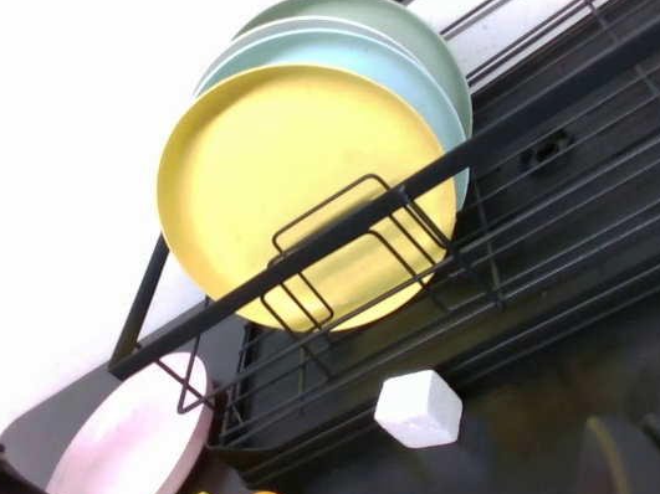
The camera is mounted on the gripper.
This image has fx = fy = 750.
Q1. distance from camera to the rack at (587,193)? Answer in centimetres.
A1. About 47.9 cm.

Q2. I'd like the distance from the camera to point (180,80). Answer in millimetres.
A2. Somewhere near 683 mm.

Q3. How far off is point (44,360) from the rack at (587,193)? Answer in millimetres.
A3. Estimated: 639 mm.

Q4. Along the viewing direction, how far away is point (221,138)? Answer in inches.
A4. Roughly 18.8 in from the viewpoint.

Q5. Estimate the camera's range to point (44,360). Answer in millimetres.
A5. I'd say 860 mm.

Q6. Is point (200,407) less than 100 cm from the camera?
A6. Yes.

